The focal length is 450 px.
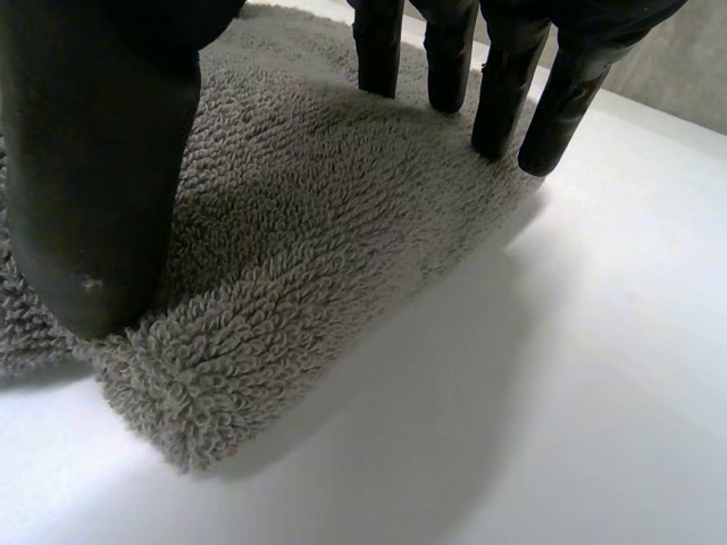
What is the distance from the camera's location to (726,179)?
406 millimetres

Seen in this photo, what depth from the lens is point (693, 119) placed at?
1.768 feet

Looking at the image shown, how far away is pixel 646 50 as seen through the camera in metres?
0.55

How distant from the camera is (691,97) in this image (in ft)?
1.75

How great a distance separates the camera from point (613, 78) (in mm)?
582

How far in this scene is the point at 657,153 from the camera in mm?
421

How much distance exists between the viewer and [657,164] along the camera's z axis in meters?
0.40

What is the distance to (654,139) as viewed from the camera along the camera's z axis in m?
0.45

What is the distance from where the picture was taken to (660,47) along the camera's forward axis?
1.767ft
